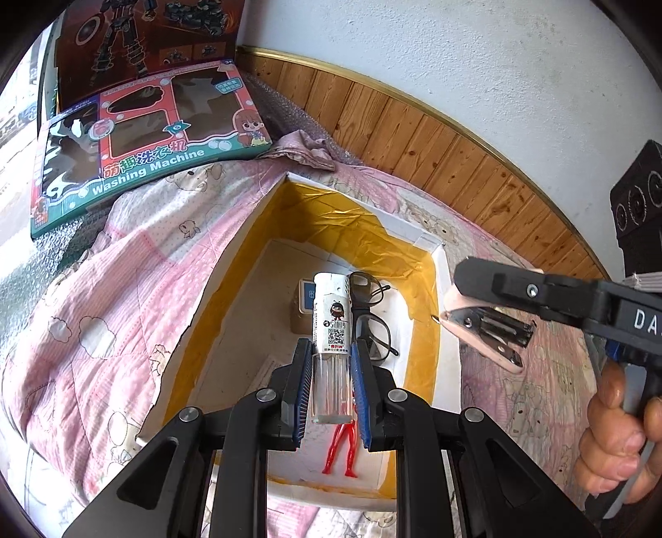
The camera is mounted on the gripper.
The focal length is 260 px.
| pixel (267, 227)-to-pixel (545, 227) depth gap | 243 mm |
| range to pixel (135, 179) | 284 mm |
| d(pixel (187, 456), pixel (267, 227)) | 288 mm |
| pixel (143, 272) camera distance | 272 mm |
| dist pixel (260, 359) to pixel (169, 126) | 433 mm |
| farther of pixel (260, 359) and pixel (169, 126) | Pixel (169, 126) |
